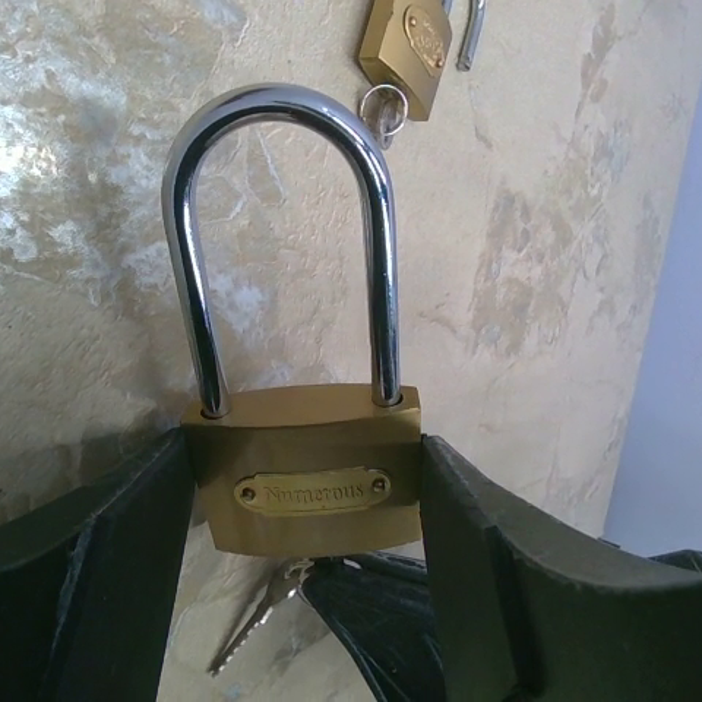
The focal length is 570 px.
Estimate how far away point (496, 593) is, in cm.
8.0
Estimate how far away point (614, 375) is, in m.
0.504
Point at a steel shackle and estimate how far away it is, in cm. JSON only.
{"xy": [258, 103], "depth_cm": 9.9}
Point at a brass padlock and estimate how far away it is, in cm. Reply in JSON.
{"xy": [306, 471], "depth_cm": 13.4}
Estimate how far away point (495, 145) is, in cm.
25.0
